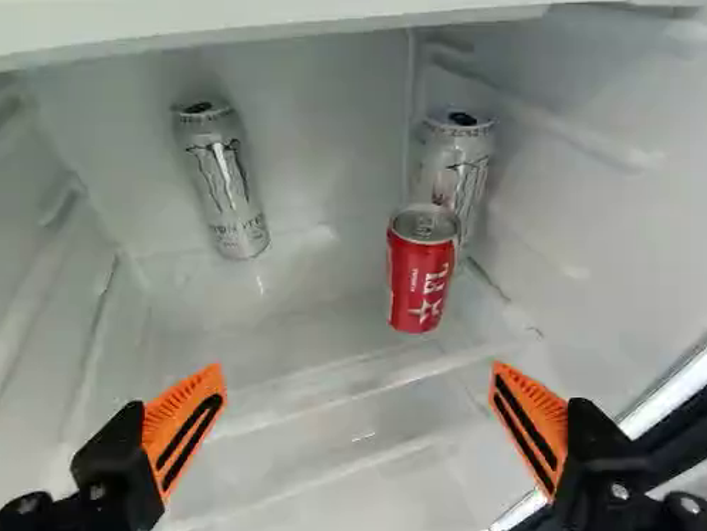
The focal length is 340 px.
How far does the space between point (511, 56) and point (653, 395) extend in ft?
0.87

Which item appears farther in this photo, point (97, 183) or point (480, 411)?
point (480, 411)

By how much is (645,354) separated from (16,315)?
0.42 meters

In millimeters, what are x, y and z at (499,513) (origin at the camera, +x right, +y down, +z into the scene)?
(202, 343, 435)

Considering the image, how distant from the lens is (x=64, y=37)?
10.5cm

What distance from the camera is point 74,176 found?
347 millimetres

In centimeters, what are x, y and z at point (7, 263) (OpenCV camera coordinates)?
(-24.0, -0.1, 23.2)

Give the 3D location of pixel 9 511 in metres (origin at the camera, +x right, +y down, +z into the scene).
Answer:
(-0.102, 0.073, 0.090)

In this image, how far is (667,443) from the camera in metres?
0.21

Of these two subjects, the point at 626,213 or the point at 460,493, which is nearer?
the point at 626,213

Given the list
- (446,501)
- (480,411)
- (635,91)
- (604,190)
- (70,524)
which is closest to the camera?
(70,524)

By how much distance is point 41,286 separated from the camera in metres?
0.26

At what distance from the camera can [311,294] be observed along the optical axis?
0.53 metres

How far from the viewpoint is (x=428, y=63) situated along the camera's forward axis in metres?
0.37

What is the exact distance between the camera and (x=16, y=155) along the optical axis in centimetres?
27.1

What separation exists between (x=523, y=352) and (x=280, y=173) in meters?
0.33

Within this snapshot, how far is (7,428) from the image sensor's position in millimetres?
193

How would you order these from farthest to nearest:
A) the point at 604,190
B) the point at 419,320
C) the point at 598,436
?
1. the point at 419,320
2. the point at 604,190
3. the point at 598,436

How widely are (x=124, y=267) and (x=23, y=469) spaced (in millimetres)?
250

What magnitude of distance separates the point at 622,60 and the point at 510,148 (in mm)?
97

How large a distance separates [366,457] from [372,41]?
0.47 metres

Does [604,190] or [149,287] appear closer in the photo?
[604,190]

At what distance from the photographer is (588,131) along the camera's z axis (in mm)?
224
